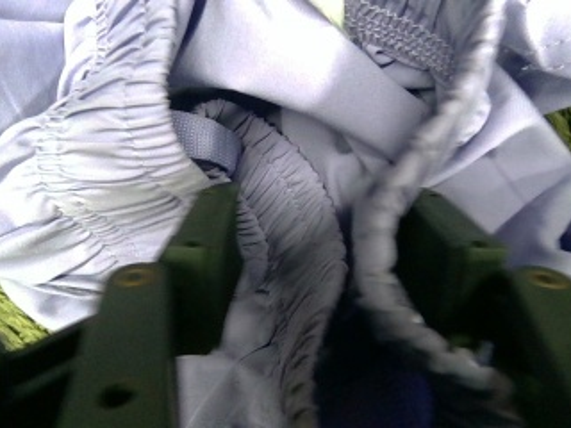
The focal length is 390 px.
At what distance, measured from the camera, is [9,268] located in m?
0.133

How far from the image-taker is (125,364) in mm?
54

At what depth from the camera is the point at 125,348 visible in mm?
57

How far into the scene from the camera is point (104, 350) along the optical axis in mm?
57

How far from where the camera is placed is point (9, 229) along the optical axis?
0.416 ft
